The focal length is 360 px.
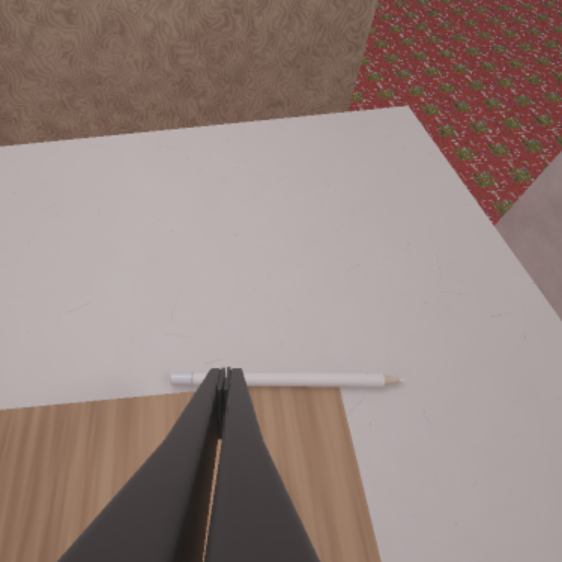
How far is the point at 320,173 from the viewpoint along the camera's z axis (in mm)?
294

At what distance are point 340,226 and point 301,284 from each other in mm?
59

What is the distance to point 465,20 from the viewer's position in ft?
7.33

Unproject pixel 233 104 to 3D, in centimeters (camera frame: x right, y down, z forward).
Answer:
(-6.3, -22.1, 44.9)

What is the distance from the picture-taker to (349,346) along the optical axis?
0.22 metres

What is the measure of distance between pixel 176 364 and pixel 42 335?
0.08 metres

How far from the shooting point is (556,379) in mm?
220

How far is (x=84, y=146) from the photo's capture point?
0.29 meters

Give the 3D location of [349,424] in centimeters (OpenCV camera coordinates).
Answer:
(3.3, 7.4, 19.4)

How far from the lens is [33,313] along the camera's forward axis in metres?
0.21

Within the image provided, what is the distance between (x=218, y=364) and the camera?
0.664ft

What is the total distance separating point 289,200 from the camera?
0.28 metres
